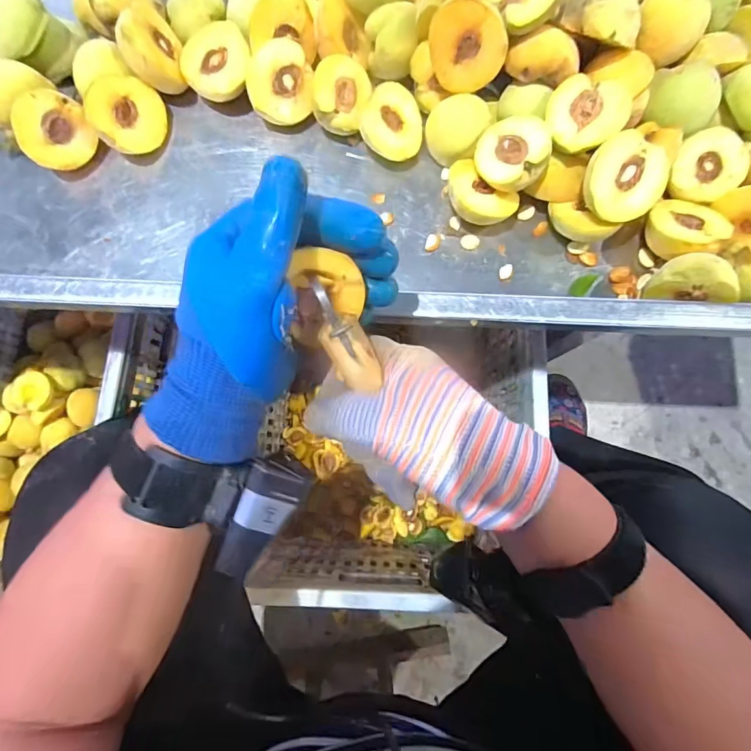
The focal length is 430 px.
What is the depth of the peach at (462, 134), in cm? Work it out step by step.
Edge pixels: (477, 95), (436, 161)
Actual span ≈ 6.8 cm
Span in pixels = √((477 - 436)² + (161 - 95)²) = 78 px
Depth = focal length · actual span / span in pixels = 430 · 6.8 / 78 = 37.5 cm
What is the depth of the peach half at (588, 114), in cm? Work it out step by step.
Edge pixels: (545, 112), (631, 112)
Actual span ≈ 6.6 cm
Span in pixels = 631 - 545 = 86 px
Depth = focal length · actual span / span in pixels = 430 · 6.6 / 86 = 33.0 cm
